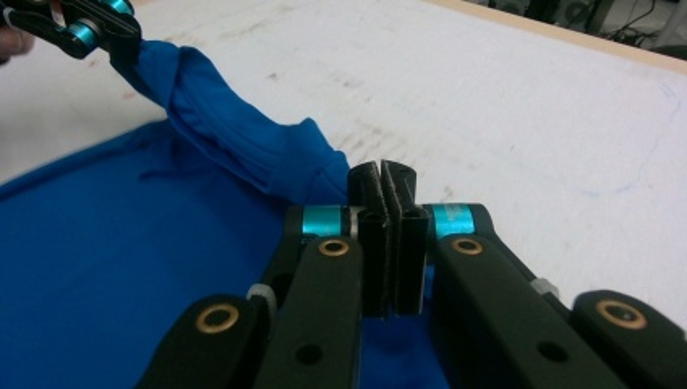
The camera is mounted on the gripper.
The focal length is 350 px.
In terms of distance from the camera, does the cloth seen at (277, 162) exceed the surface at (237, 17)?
no
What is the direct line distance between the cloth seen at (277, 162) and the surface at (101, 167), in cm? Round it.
17cm
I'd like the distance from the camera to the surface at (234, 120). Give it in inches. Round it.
7in
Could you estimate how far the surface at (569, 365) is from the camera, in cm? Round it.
5cm
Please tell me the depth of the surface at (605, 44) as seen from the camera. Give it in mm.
359mm
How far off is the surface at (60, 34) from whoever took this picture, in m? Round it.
0.19m
